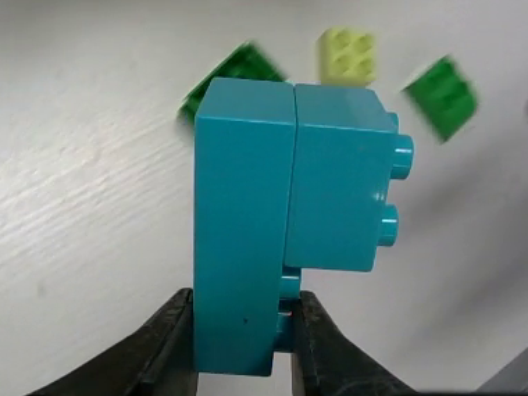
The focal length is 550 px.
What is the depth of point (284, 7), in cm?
35.3
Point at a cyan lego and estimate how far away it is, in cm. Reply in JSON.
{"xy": [296, 216], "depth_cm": 11.4}
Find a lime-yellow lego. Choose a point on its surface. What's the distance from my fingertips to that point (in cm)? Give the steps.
Where the fingertips would meet: at (246, 303), depth ≈ 14.9 cm
Lime-yellow lego: at (346, 53), depth ≈ 34.2 cm
Forward = object depth − fingertip depth = 34.2 − 14.9 = 19.3 cm
Right of the fingertips ≈ 5.6 cm
Down from the fingertips ≈ -13.5 cm
Total distance = √(forward² + right² + down²) = √(19.3² + 5.6² + (-13.5)²) = 24.2 cm
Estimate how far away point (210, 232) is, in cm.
11.7
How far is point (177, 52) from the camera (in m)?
0.328
